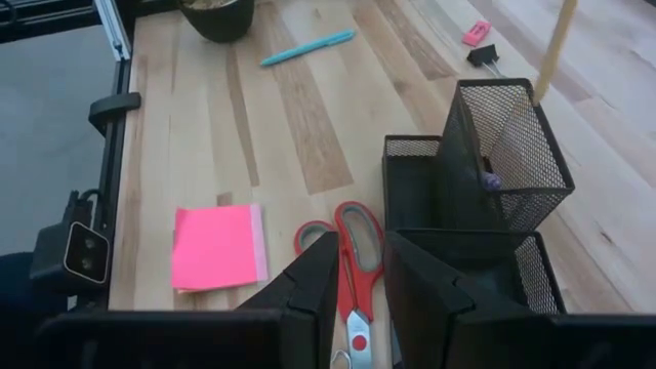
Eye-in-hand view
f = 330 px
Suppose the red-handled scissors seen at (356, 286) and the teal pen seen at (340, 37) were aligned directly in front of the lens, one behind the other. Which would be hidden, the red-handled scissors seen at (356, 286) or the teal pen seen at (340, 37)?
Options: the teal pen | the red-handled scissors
the teal pen

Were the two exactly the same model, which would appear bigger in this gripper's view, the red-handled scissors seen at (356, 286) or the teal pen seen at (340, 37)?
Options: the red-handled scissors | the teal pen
the red-handled scissors

